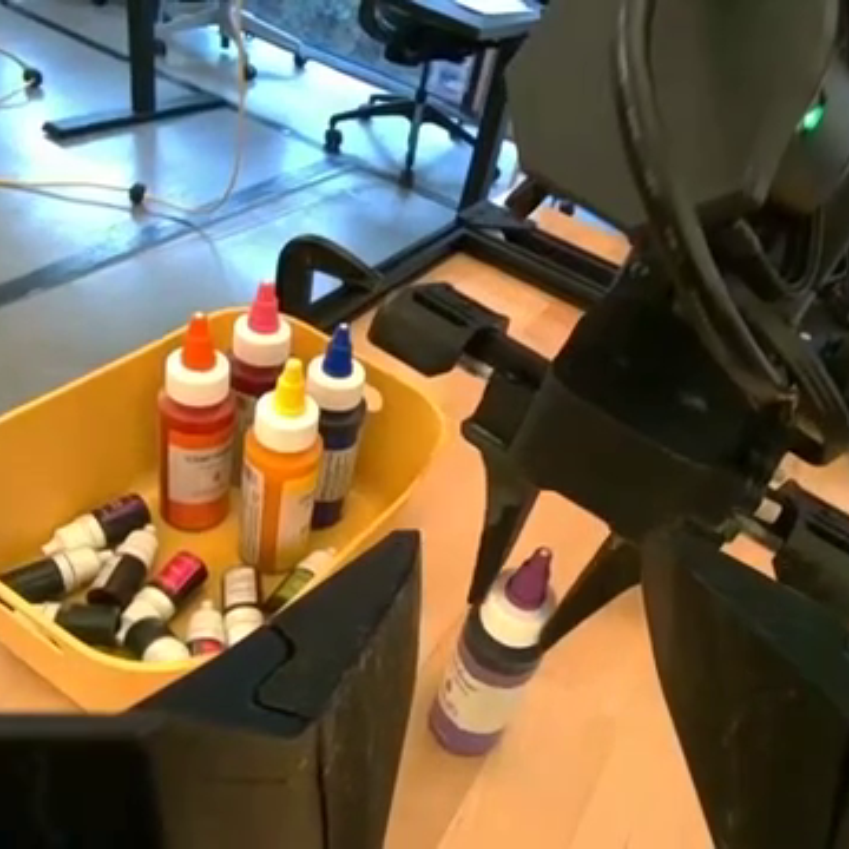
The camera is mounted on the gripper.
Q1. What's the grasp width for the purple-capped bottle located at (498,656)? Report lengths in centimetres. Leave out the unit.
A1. 3

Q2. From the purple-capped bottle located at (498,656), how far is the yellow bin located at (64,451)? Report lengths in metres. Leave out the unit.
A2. 0.22

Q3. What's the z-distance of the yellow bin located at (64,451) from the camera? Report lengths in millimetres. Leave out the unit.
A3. 349

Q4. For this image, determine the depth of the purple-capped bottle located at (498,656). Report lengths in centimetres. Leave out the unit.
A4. 29

